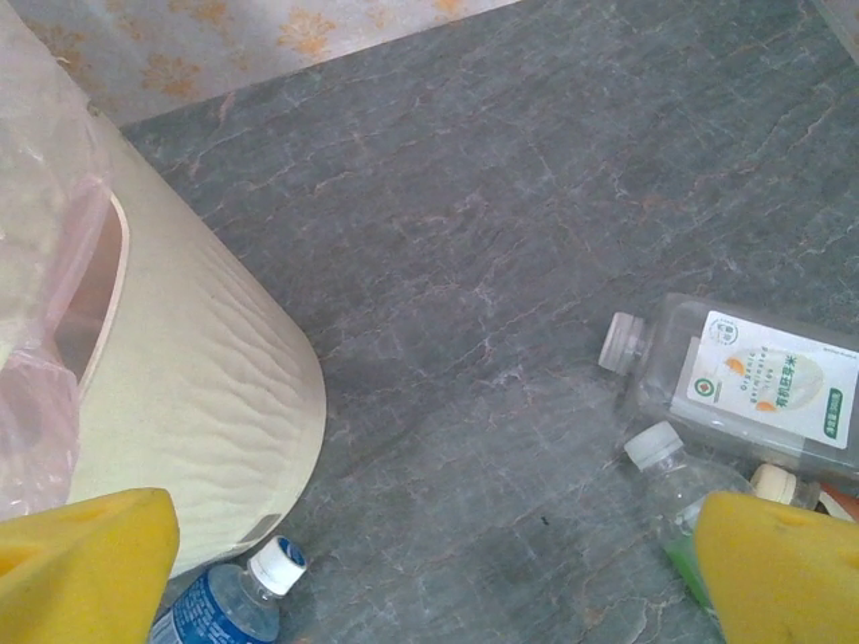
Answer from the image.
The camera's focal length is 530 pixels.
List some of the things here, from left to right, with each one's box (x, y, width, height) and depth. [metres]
- pink plastic bag: [0, 0, 110, 519]; 0.144 m
- cream trash can: [58, 117, 268, 459]; 0.220 m
- clear rectangular plastic bottle: [600, 294, 259, 188]; 0.314 m
- clear green plastic bottle: [624, 421, 129, 193]; 0.307 m
- bottle with beige cap: [750, 464, 109, 59]; 0.311 m

